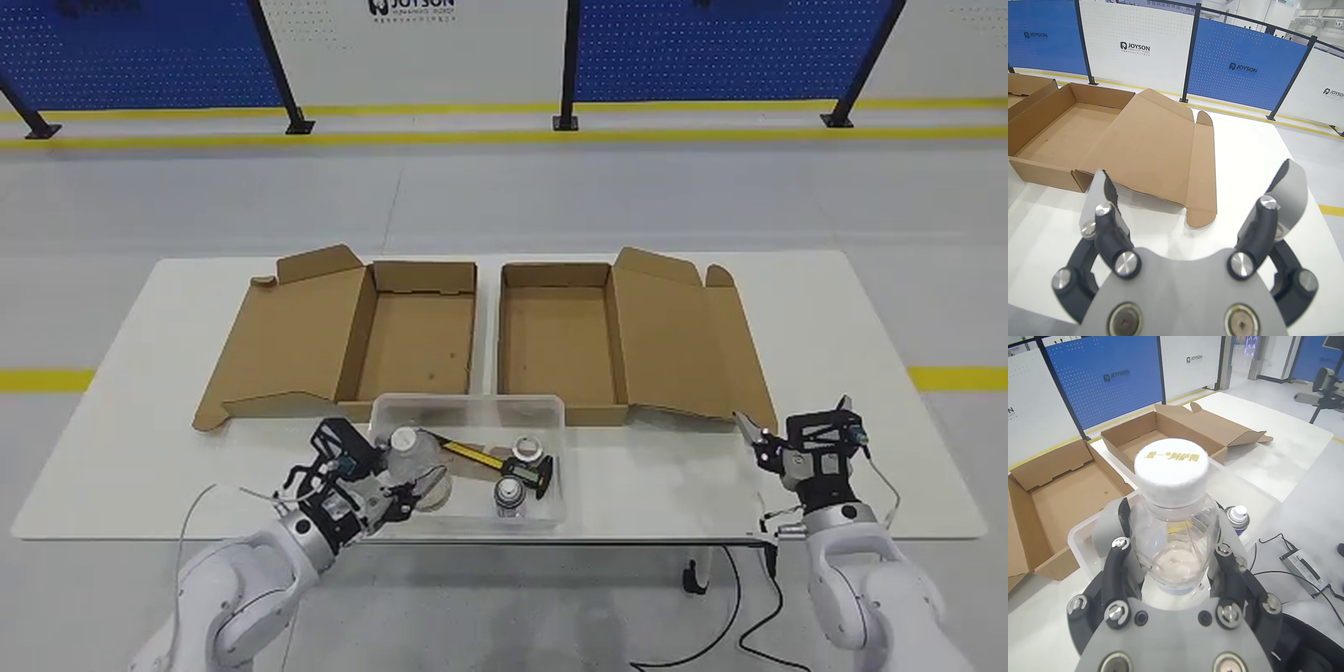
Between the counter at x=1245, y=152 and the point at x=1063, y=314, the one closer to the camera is the point at x=1063, y=314.
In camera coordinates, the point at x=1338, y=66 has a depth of 1.641 meters.
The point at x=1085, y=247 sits 0.081 meters from the camera.
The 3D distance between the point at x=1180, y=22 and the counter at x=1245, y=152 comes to 2.157 meters.
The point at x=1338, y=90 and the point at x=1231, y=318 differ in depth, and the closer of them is the point at x=1231, y=318.
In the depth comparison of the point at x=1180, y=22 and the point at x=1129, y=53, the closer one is the point at x=1180, y=22.
